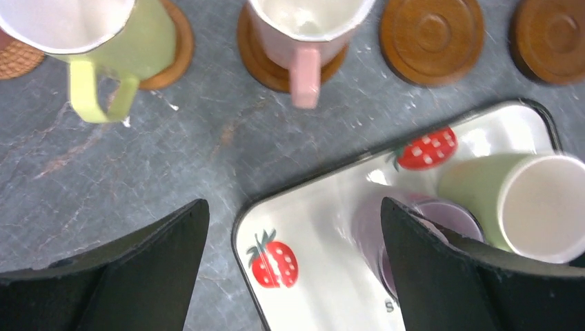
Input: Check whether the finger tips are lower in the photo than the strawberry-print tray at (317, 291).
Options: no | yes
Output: no
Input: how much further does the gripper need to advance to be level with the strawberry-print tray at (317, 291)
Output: 1.5cm.
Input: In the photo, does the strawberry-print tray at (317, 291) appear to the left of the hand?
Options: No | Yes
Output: No
